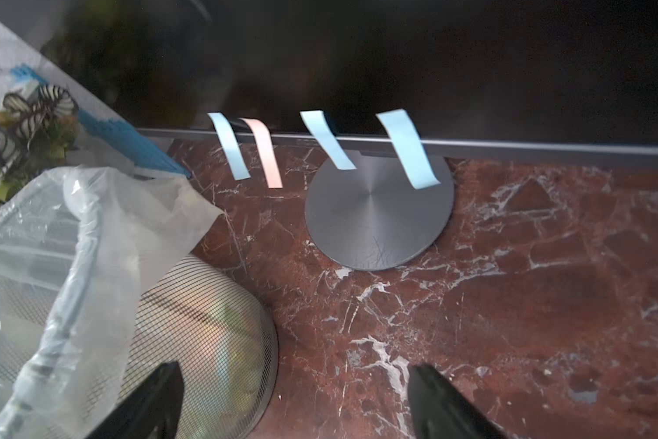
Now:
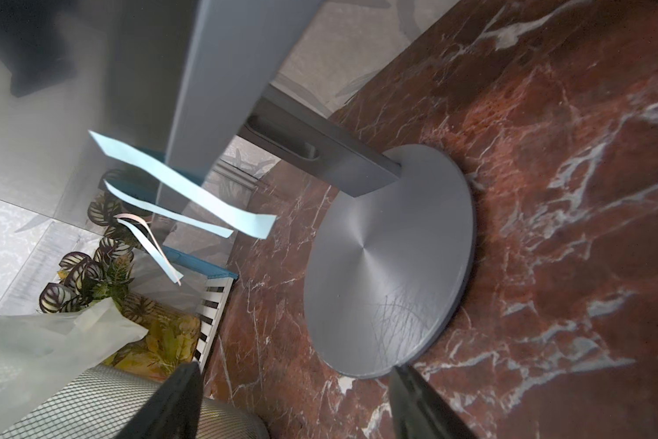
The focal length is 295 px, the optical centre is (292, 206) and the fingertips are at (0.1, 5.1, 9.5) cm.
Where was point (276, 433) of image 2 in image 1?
[269, 300]
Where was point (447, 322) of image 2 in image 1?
[426, 249]
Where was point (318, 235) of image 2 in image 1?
[320, 171]
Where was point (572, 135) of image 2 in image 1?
[507, 175]
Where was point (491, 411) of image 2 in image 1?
[442, 289]
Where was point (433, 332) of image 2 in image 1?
[419, 252]
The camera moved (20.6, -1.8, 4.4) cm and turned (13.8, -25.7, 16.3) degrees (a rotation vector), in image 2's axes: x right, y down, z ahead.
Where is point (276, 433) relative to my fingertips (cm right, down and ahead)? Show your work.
Same point in image 1: (269, 300)
Lens distortion: small
Without the rotation = (269, 300) rotated by (-13.8, 25.7, -16.3) degrees = (459, 383)
Parallax in x = 459 − 276 = 183 px
Pixels from centre = 459 − 292 = 167 px
Depth = (focal length × move right − pixels from centre × move ahead) ÷ parallax = (295 × 20.6 − 167 × 4.4) ÷ 183 = (6077 − 734.8) ÷ 183 = 5342.2 ÷ 183 = 29.2 cm
Right of the camera ≈ -1.6 cm
Down from the camera ≈ 21.0 cm
Offset = (right, down, depth) − fingertips = (-1.6, 21.0, 29.2) − (0.1, 5.1, 9.5) = (-1.7, 15.9, 19.7) cm
If I closed now, would that point be between the fingertips? no
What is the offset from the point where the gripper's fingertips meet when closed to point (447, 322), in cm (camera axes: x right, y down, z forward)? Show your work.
Same point in image 1: (426, 249)
Lens distortion: small
Without the rotation = (426, 249) rotated by (-13.8, 25.7, -16.3) degrees = (689, 276)
Parallax in x = 689 − 447 = 242 px
Pixels from centre = 689 − 292 = 397 px
Depth = (focal length × move right − pixels from centre × move ahead) ÷ parallax = (295 × 20.6 − 397 × 4.4) ÷ 242 = (6077 − 1746.8) ÷ 242 = 4330.2 ÷ 242 = 17.9 cm
Right of the camera ≈ 9.4 cm
Down from the camera ≈ 6.6 cm
Offset = (right, down, depth) − fingertips = (9.4, 6.6, 17.9) − (0.1, 5.1, 9.5) = (9.3, 1.5, 8.4) cm
If I closed now, would that point be between the fingertips? no
